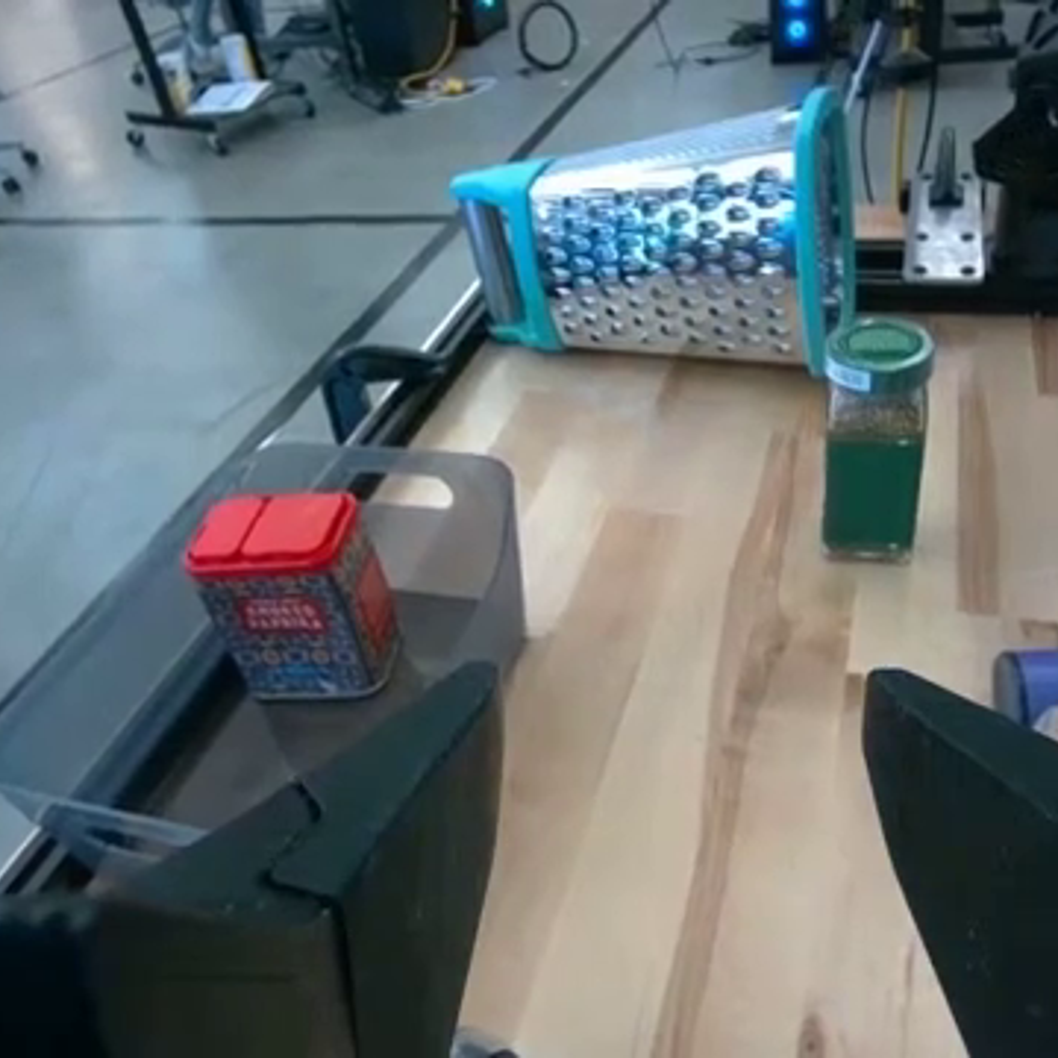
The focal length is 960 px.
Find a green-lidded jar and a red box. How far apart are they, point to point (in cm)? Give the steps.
Green-lidded jar: at (880, 351), depth ≈ 39.5 cm
Red box: at (280, 556), depth ≈ 37.4 cm
Gap in the image plane ≈ 25.6 cm
Depth gap = 39.5 - 37.4 = 2.1 cm
Total distance = √(gap in the image plane² + depth gap²) = √(25.6² + 2.1²) = 25.7 cm
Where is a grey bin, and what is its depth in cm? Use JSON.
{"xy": [136, 750], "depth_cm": 38.2}
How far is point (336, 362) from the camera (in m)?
0.603
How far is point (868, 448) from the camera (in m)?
0.411
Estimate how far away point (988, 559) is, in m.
0.446
